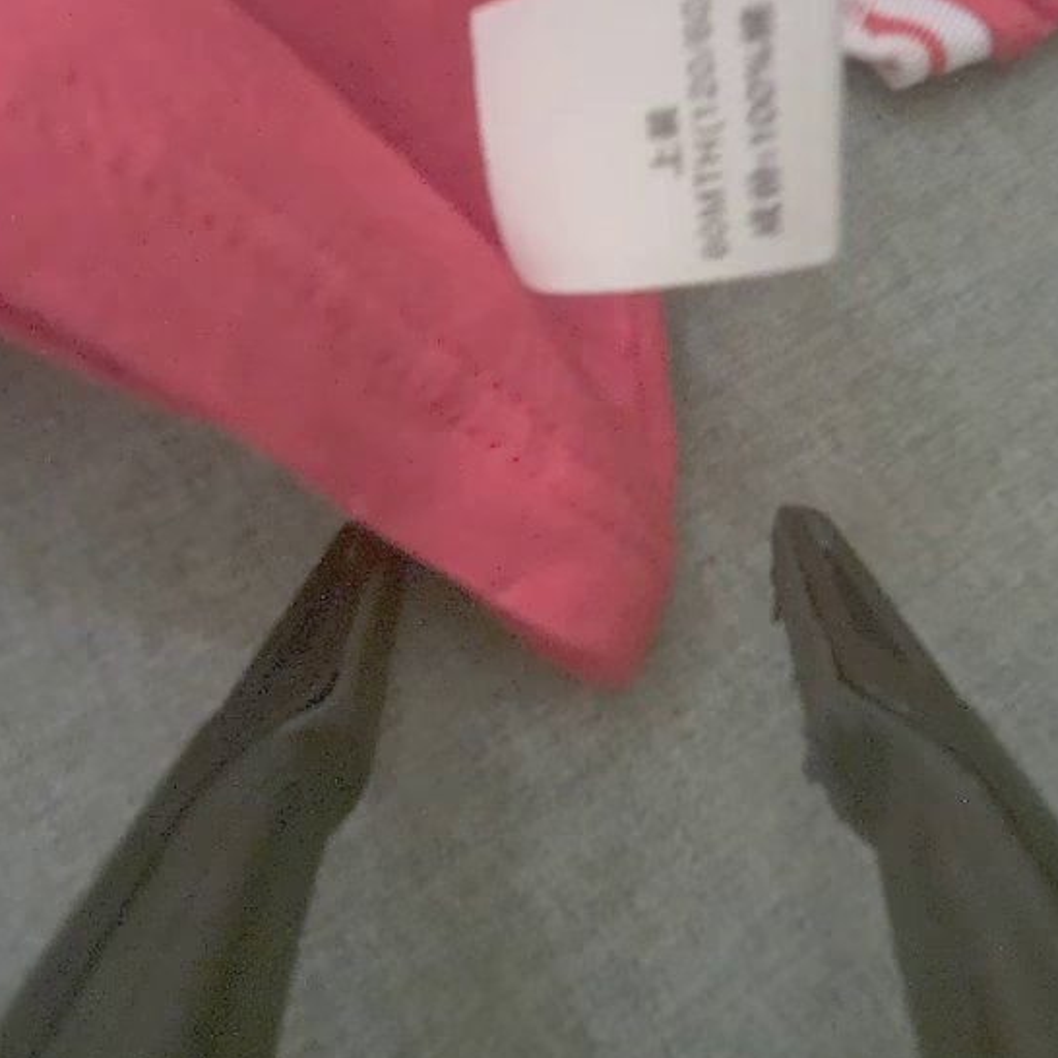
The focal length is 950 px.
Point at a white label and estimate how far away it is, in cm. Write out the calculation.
Position in the image: (655, 64)
Edges: (485, 148), (840, 99)
Apparent size = sqrt((840 - 485)^2 + (148 - 99)^2) = 358 px
Actual size ≈ 3.1 cm
Distance = focal length * actual size / apparent size = 950 * 3.1 / 358 = 8.2 cm
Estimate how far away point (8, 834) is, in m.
0.095
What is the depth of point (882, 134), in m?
0.141
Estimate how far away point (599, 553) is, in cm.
9.4
